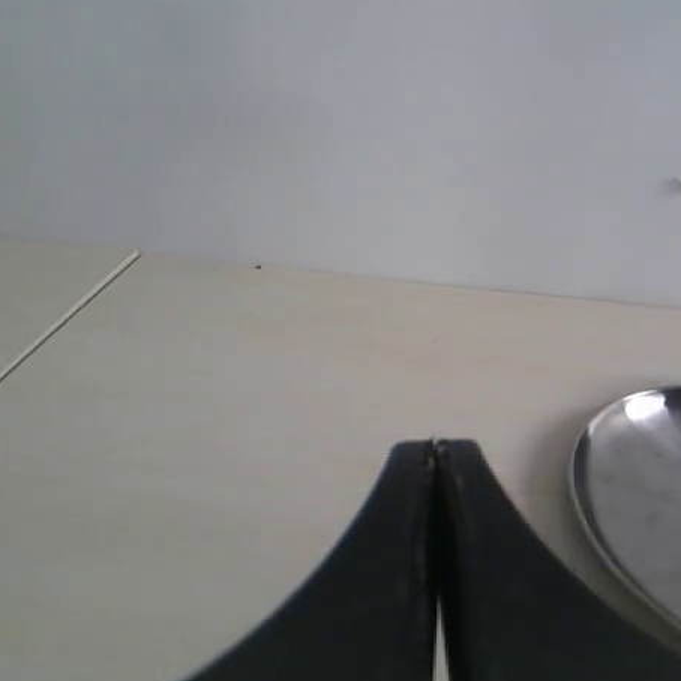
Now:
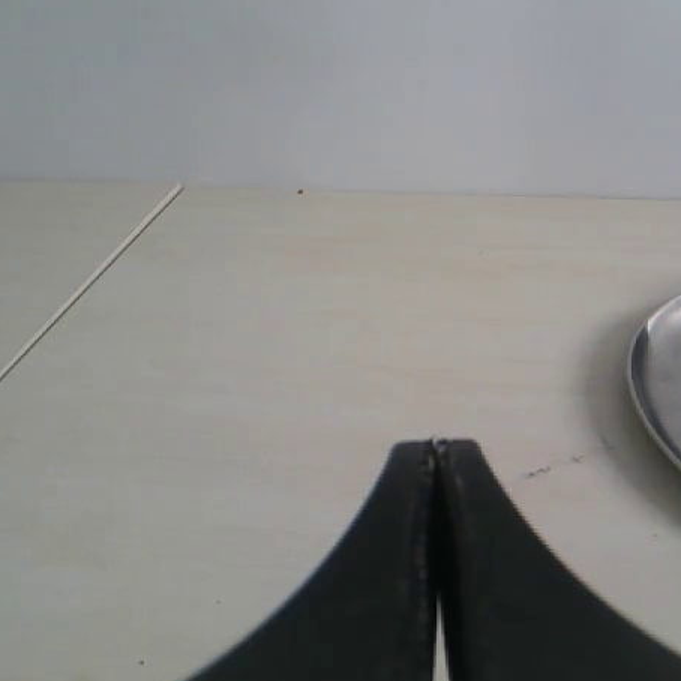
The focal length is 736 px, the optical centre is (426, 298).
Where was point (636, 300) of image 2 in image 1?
[581, 401]
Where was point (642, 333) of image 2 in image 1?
[585, 434]
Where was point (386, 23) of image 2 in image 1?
[357, 116]
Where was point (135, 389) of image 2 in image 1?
[68, 459]
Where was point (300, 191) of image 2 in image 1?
[258, 266]
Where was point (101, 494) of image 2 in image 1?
[20, 570]
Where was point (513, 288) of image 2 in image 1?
[462, 379]
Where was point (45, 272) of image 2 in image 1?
out of view
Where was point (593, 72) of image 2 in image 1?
[549, 179]
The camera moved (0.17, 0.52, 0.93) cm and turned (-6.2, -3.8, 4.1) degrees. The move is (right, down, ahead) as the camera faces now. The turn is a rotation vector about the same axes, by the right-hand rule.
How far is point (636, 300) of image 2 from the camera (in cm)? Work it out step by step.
Same point in image 1: (581, 401)
Lens distortion: small
Without the rotation = (581, 401) rotated by (6.2, 3.8, -4.1) degrees = (635, 309)
Disparity in y = 309 − 300 = 9 px, too small to triangulate
Depth by eye ≈ 55.7 cm
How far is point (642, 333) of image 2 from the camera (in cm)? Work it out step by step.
Same point in image 1: (585, 434)
Lens distortion: small
Without the rotation = (585, 434) rotated by (6.2, 3.8, -4.1) degrees = (641, 341)
Disparity in y = 341 − 333 = 8 px, too small to triangulate
Depth by eye ≈ 49.5 cm
